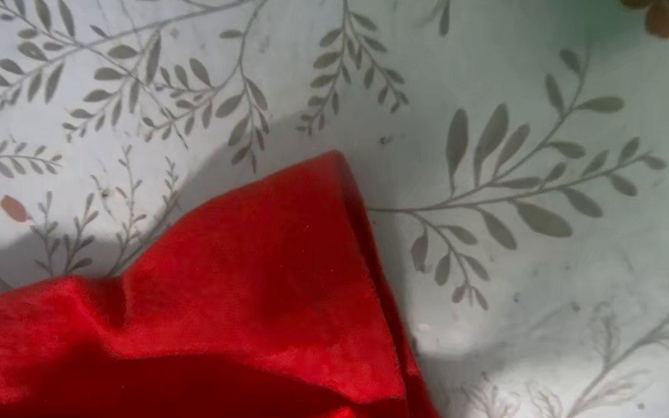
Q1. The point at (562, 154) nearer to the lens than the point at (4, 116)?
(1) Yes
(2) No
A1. 1

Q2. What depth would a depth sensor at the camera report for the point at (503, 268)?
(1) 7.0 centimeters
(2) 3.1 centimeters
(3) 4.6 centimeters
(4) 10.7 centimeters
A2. 4

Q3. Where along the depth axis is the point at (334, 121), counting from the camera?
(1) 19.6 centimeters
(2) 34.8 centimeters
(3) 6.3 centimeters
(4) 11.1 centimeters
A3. 4

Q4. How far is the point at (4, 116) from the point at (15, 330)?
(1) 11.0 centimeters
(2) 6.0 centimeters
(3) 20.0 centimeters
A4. 2

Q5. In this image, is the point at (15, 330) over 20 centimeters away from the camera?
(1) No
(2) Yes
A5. 1

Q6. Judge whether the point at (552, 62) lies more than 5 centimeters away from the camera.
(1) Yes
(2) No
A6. 1

